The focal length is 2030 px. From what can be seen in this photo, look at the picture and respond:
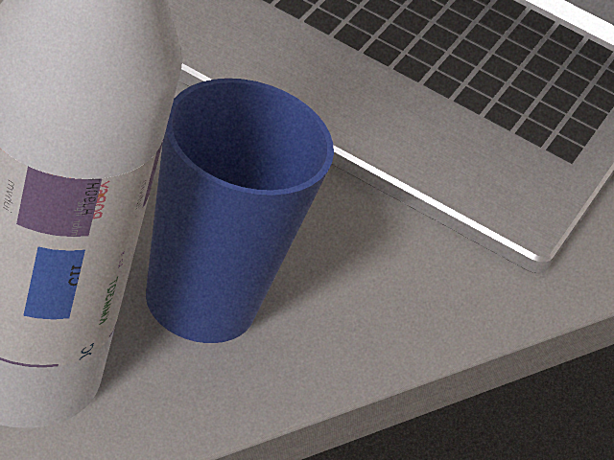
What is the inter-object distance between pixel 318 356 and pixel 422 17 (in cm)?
27.1

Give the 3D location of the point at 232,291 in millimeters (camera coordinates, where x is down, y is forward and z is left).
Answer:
(28, 917, 34)

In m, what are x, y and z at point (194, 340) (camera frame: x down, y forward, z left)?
(0.052, 0.944, 0.052)

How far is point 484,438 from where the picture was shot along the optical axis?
84.62 inches

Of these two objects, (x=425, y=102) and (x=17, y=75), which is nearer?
(x=17, y=75)

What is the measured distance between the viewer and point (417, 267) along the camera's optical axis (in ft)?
3.339

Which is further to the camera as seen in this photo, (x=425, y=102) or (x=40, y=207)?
(x=425, y=102)

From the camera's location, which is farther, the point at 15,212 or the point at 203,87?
the point at 203,87

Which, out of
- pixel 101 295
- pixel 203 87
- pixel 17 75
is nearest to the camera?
pixel 17 75

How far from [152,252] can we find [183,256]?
32 mm

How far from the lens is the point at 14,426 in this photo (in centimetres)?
88.1

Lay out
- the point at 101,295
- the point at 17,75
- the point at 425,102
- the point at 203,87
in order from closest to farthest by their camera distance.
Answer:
the point at 17,75, the point at 101,295, the point at 203,87, the point at 425,102

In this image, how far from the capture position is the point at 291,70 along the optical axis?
108.8cm

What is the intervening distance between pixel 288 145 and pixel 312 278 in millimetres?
92

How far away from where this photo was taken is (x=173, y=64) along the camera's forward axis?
0.778 meters

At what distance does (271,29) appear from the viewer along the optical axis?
43.70 inches

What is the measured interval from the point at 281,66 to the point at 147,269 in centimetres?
17.1

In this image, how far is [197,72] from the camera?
1068mm

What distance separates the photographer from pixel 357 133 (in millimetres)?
1063

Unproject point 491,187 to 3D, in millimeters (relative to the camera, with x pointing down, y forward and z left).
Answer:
(-22, 1058, -96)

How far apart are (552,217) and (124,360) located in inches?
10.04

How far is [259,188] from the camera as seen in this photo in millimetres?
947

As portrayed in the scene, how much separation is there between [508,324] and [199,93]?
20.7cm
